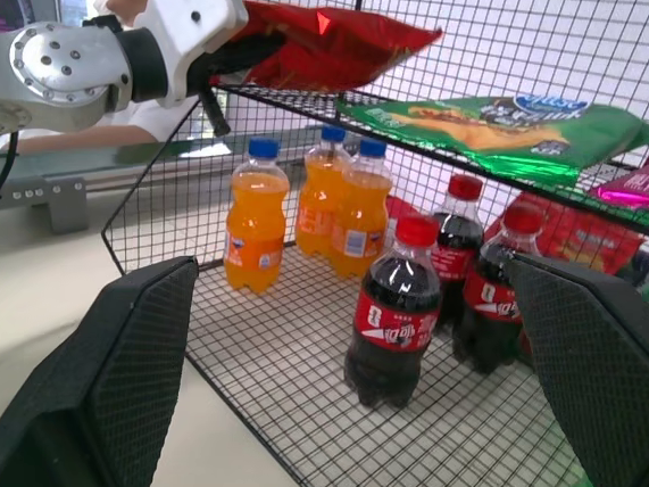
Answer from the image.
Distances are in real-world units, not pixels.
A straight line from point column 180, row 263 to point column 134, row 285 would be 15 millimetres long.
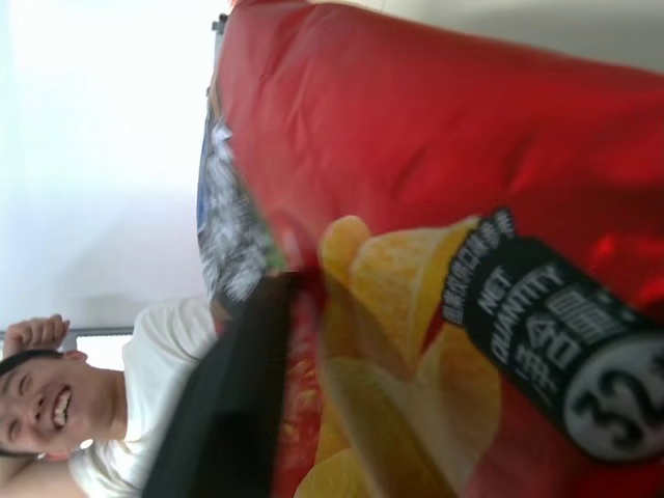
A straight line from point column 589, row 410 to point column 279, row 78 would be 107 millimetres long.
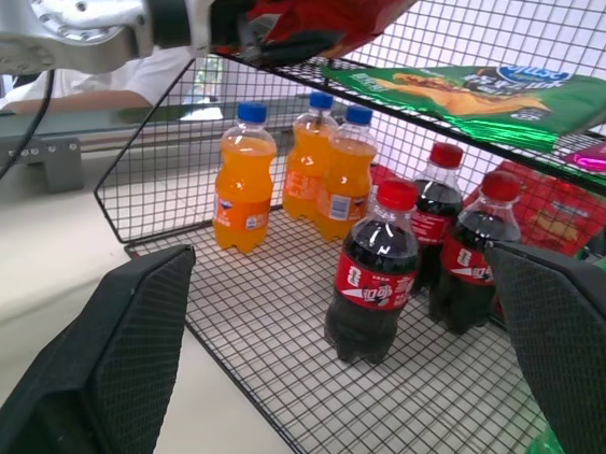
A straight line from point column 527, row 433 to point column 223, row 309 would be 276 millimetres long.
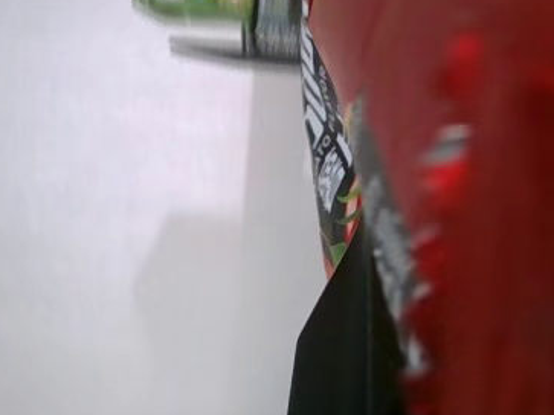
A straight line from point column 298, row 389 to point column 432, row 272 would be 20 millimetres long.
